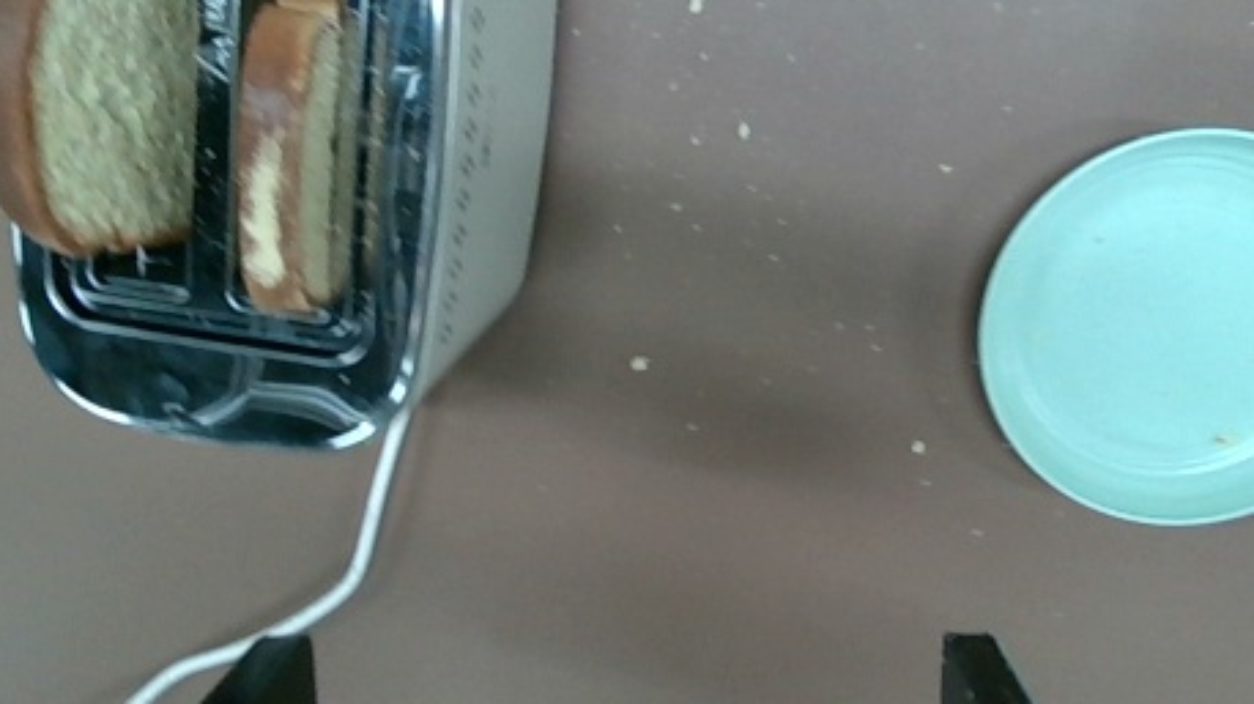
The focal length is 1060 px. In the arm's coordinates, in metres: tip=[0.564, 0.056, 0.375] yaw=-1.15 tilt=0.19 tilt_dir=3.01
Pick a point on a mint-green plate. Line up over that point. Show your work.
Mint-green plate: at (1189, 321)
Where the gripper would land: (752, 194)
Offset right in the picture ≈ 0.215 m
Offset up in the picture ≈ -0.063 m
Picture right, in the arm's axes = (cos(yaw), sin(yaw)) = (cos(-1.15), sin(-1.15)) = (0.408, -0.913)
Picture up, in the arm's axes = (-sin(yaw), cos(yaw)) = (0.913, 0.408)
Move = offset right × picture right + offset up × picture up = 0.215 × (0.408, -0.913) + (-0.063) × (0.913, 0.408) = (0.030, -0.222) m
New position = tip + move = (0.564, 0.056) + (0.030, -0.222) = (0.594, -0.166) m
Distance to move = √(0.030² + (-0.222)²) = 0.224 m
Lined up already (within 0.02 m)? 0.224 ≥ 0.02, so no
